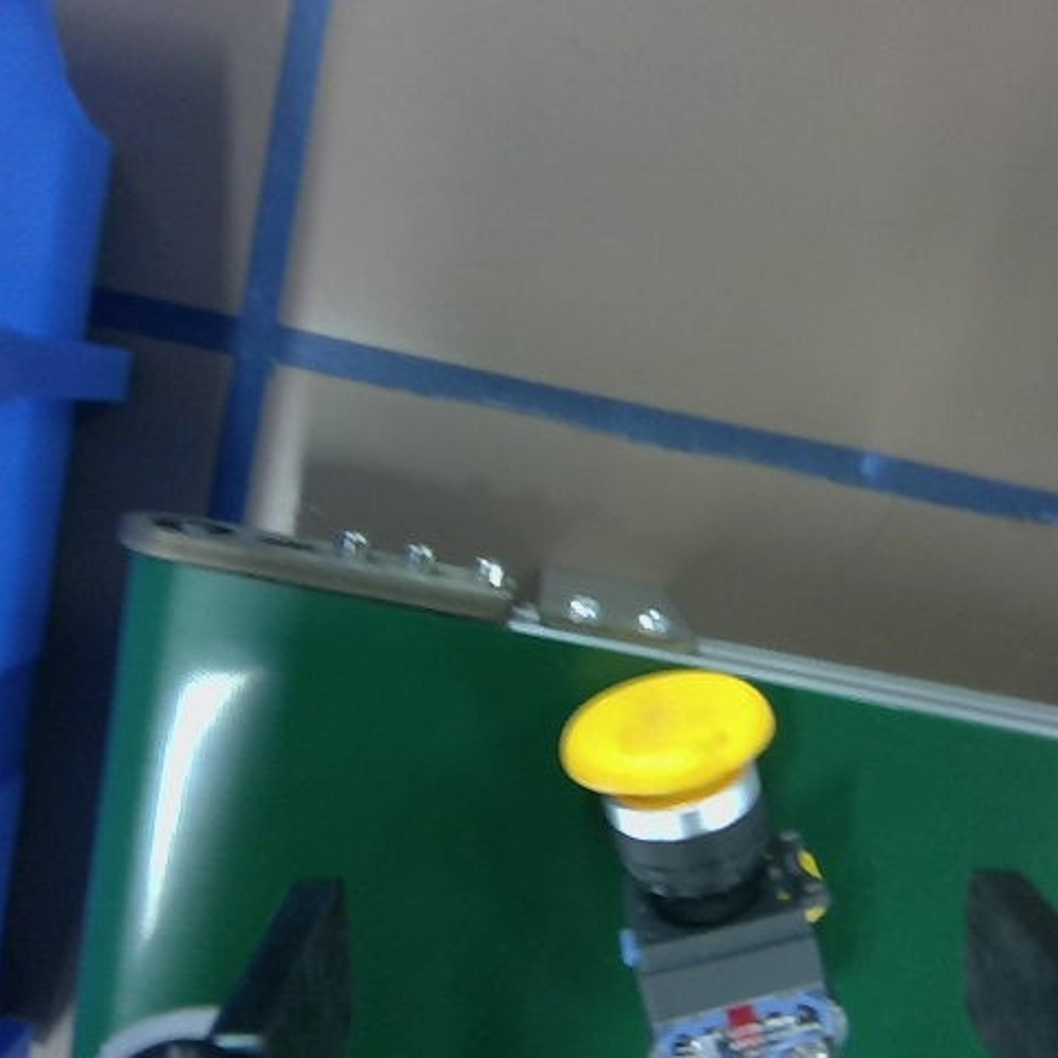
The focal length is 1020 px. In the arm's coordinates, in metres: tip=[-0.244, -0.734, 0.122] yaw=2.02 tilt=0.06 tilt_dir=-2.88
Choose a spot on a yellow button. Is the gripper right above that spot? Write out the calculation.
Yellow button: pixel (666, 737)
Spot straight below the gripper: (631, 813)
Error right in the picture ≈ 0.008 m
Error up in the picture ≈ 0.014 m
Picture right, in the arm's axes = (cos(yaw), sin(yaw)) = (cos(2.02), sin(2.02)) = (-0.434, 0.901)
Picture up, in the arm's axes = (-sin(yaw), cos(yaw)) = (-0.901, -0.434)
Move = error right × picture right + error up × picture up = 0.008 × (-0.434, 0.901) + 0.014 × (-0.901, -0.434) = (-0.016, 0.001) m
Target = tip + move = (-0.244, -0.734) + (-0.016, 0.001) = (-0.260, -0.733) m
Length of the move = √((-0.016)² + 0.001²) = 0.016 m
Lined up (within 0.02 m)? 0.016 < 0.02, so yes
